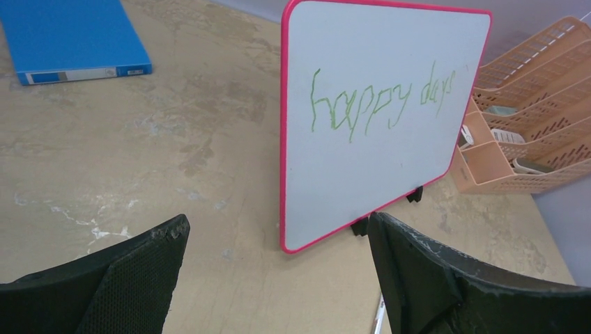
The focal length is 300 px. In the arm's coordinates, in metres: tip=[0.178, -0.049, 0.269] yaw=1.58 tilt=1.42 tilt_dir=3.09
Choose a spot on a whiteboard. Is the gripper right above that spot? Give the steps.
Whiteboard: pixel (380, 57)
Spot straight below the gripper: (207, 302)
Offset right in the picture ≈ 0.128 m
Offset up in the picture ≈ 0.248 m
Picture right, in the arm's axes = (cos(yaw), sin(yaw)) = (cos(1.58), sin(1.58)) = (-0.009, 1.000)
Picture up, in the arm's axes = (-sin(yaw), cos(yaw)) = (-1.000, -0.009)
Move = offset right × picture right + offset up × picture up = 0.128 × (-0.009, 1.000) + 0.248 × (-1.000, -0.009) = (-0.249, 0.126) m
Goal = tip + move = (0.178, -0.049) + (-0.249, 0.126) = (-0.071, 0.077) m
Distance to move = √((-0.249)² + 0.126²) = 0.279 m
Lined up (within 0.02 m)? 0.279 ≥ 0.02, so no
